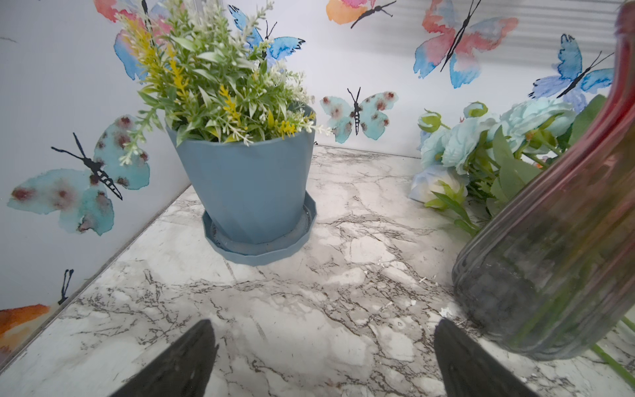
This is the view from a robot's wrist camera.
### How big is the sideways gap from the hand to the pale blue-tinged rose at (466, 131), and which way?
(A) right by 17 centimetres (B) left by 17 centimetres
A

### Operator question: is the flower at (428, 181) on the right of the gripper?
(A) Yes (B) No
A

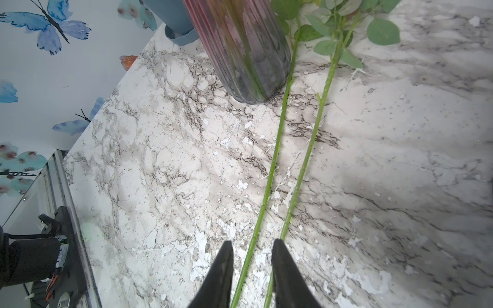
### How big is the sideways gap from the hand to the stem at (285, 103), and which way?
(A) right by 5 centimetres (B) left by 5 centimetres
A

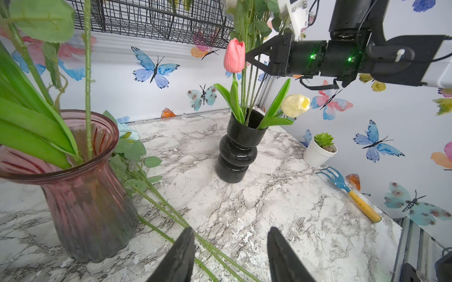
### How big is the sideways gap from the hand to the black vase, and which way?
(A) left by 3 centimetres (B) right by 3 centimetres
B

